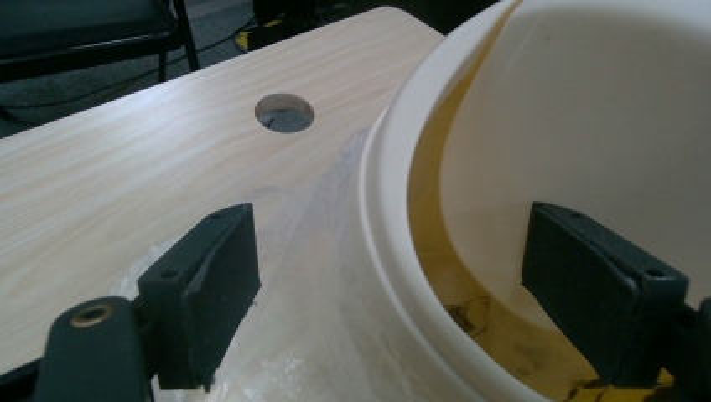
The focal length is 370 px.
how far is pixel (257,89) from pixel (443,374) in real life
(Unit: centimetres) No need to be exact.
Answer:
29 cm
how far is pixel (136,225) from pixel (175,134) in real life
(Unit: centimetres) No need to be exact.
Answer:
8 cm
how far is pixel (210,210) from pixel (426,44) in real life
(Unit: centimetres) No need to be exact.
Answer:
32 cm
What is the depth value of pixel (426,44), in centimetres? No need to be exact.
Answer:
42 cm
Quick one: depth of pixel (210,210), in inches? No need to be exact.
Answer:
10 in
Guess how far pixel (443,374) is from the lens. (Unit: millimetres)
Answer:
83 mm
